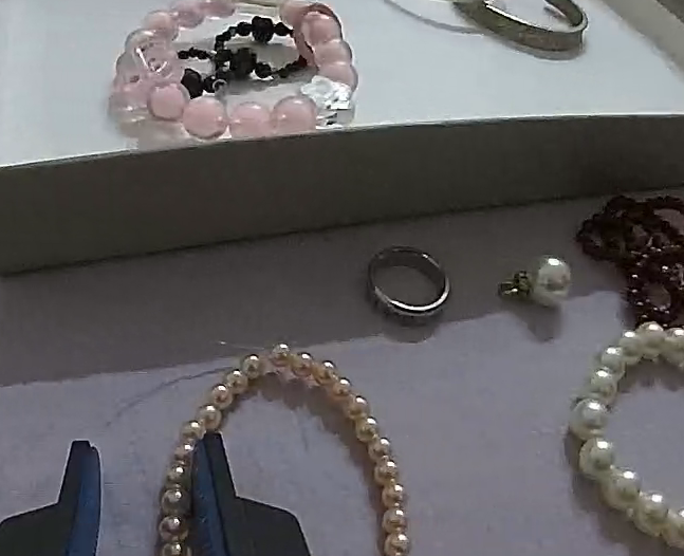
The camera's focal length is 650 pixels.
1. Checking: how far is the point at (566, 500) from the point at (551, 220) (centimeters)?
Approx. 8.8 centimeters
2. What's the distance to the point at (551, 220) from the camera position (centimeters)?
Approx. 19.4 centimeters
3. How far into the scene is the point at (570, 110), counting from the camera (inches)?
Approx. 9.4 inches
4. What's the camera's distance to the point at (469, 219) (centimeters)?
Approx. 18.7 centimeters
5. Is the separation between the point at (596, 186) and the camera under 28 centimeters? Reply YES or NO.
YES
